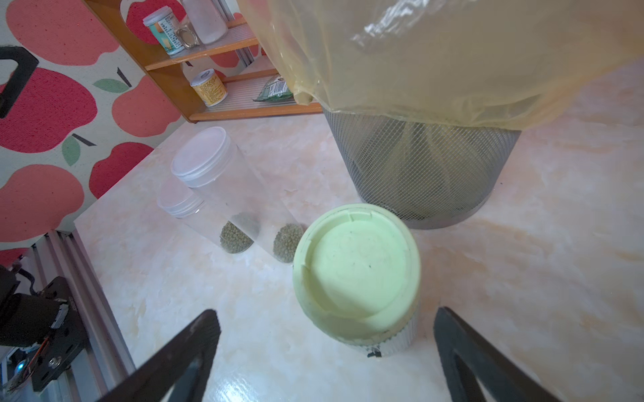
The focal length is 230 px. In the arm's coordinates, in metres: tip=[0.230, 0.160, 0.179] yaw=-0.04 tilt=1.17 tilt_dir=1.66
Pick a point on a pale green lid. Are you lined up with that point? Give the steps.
Pale green lid: at (356, 263)
Going straight down, the gripper lands at: (338, 333)
Offset right in the picture ≈ 0.012 m
Offset up in the picture ≈ 0.034 m
Picture right, in the arm's axes = (cos(yaw), sin(yaw)) = (cos(-0.04), sin(-0.04)) = (0.999, -0.040)
Picture up, in the arm's axes = (-sin(yaw), cos(yaw)) = (0.040, 0.999)
Move = offset right * picture right + offset up * picture up = 0.012 * (0.999, -0.040) + 0.034 * (0.040, 0.999) = (0.013, 0.033) m
Goal = tip + move = (0.230, 0.160) + (0.013, 0.033) = (0.243, 0.193) m
Distance to move = sqrt(0.013^2 + 0.033^2) = 0.035 m
Lined up (within 0.02 m)? 0.035 >= 0.02, so no
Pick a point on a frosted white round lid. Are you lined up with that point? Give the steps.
Frosted white round lid: at (202, 159)
Going straight down, the gripper lands at: (338, 333)
Offset right in the picture ≈ -0.102 m
Offset up in the picture ≈ 0.114 m
Picture right, in the arm's axes = (cos(yaw), sin(yaw)) = (cos(-0.04), sin(-0.04)) = (0.999, -0.040)
Picture up, in the arm's axes = (-sin(yaw), cos(yaw)) = (0.040, 0.999)
Move = offset right * picture right + offset up * picture up = -0.102 * (0.999, -0.040) + 0.114 * (0.040, 0.999) = (-0.097, 0.118) m
Goal = tip + move = (0.230, 0.160) + (-0.097, 0.118) = (0.133, 0.278) m
Distance to move = sqrt((-0.097)^2 + 0.118^2) = 0.153 m
Lined up (within 0.02 m)? 0.153 >= 0.02, so no
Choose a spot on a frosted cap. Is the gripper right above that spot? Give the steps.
Frosted cap: at (177, 200)
Going straight down, the gripper lands at: (338, 333)
Offset right in the picture ≈ -0.193 m
Offset up in the picture ≈ 0.137 m
Picture right, in the arm's axes = (cos(yaw), sin(yaw)) = (cos(-0.04), sin(-0.04)) = (0.999, -0.040)
Picture up, in the arm's axes = (-sin(yaw), cos(yaw)) = (0.040, 0.999)
Move = offset right * picture right + offset up * picture up = -0.193 * (0.999, -0.040) + 0.137 * (0.040, 0.999) = (-0.187, 0.145) m
Goal = tip + move = (0.230, 0.160) + (-0.187, 0.145) = (0.043, 0.305) m
Distance to move = sqrt((-0.187)^2 + 0.145^2) = 0.237 m
Lined up (within 0.02 m)? 0.237 >= 0.02, so no
